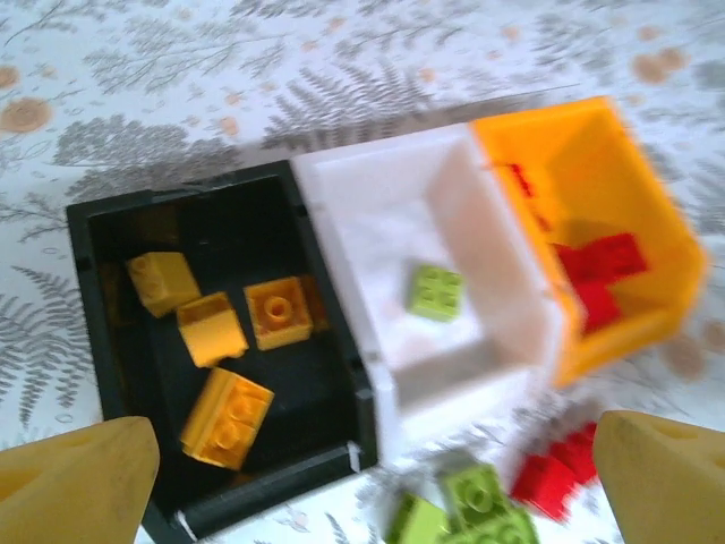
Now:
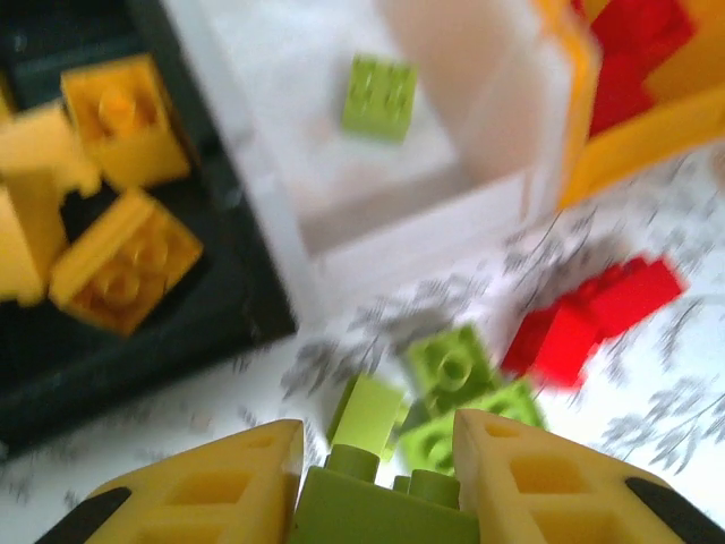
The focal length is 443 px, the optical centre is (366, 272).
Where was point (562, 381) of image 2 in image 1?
[551, 513]
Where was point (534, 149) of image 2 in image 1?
[539, 353]
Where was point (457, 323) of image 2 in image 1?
[480, 458]
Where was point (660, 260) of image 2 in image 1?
hidden
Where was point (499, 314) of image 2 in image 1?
[509, 452]
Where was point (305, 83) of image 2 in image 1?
[384, 275]
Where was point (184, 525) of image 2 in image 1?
on the gripper
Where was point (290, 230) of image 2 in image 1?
[392, 408]
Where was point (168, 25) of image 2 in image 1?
[332, 281]
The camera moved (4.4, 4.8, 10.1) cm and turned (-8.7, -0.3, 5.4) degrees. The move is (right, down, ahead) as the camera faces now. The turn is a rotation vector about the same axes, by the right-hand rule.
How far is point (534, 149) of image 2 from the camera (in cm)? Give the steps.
In image 1: (539, 353)
Lens distortion: small
With the camera's turn undone = (539, 353) rotated by (8.7, 0.3, -5.4) degrees = (543, 269)
Parallax in y = 269 - 149 = 120 px
Pixels from centre = 269 - 272 = -3 px
Depth = (focal length * move down - pixels from centre * move ahead) / parallax = (443 * 4.8 - (-3) * 10.1) / 120 = (2126.4 - (-30.3)) / 120 = 2156.7 / 120 = 18.0 cm
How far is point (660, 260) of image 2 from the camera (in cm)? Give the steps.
In image 1: hidden, so can't triangulate
Depth ≈ 19.6 cm
